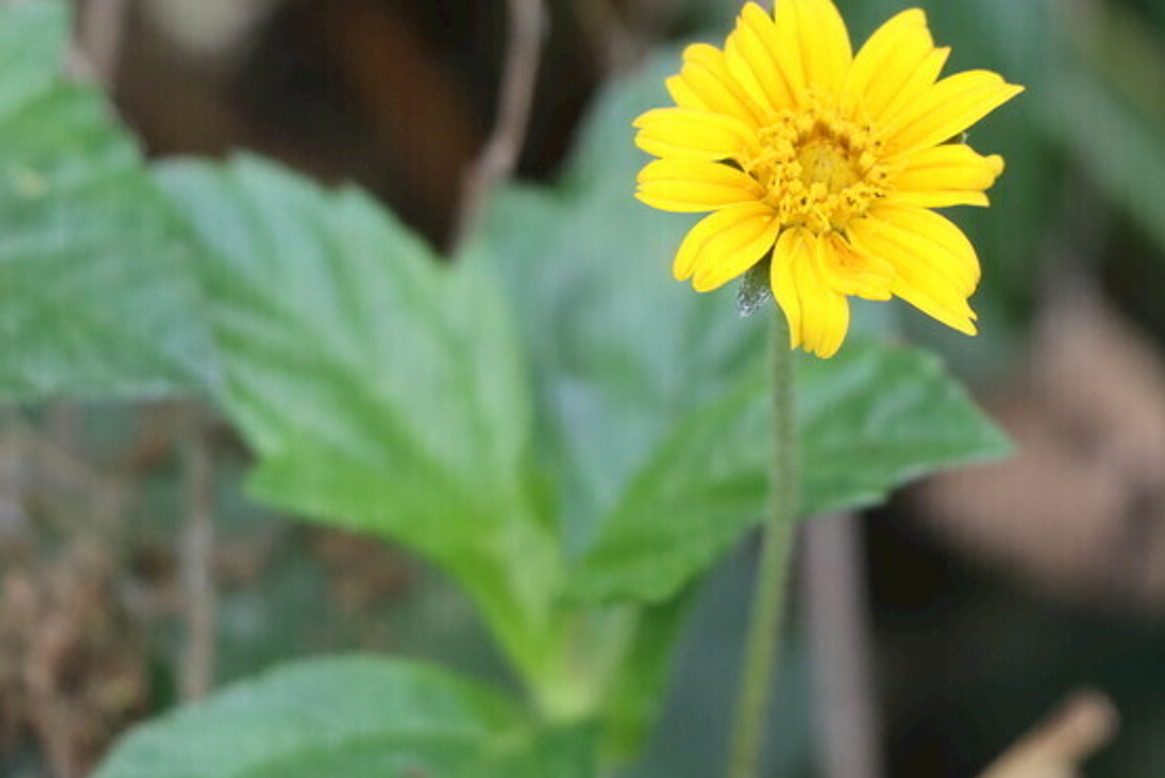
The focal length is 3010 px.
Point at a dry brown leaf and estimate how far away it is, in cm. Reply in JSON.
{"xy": [1090, 470], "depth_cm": 24.8}
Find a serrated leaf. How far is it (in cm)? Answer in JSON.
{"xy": [686, 382], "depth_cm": 18.1}
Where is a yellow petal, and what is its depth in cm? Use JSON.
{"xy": [946, 110], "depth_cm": 15.7}
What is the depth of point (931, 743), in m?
0.269
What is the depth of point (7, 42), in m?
0.173
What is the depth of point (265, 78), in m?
0.258
